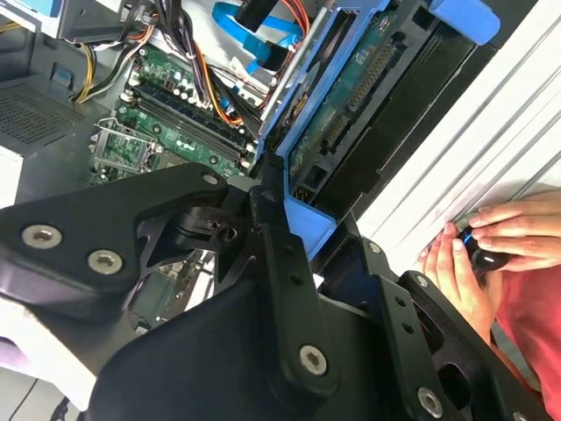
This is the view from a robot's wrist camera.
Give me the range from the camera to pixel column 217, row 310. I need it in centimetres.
Close to 7.2 cm.

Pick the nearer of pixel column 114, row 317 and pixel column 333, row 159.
Pixel column 114, row 317, by the look of it.

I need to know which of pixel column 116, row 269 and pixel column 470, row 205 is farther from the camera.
Farther: pixel column 470, row 205

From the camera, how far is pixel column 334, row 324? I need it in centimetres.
The depth is 8.2 cm.

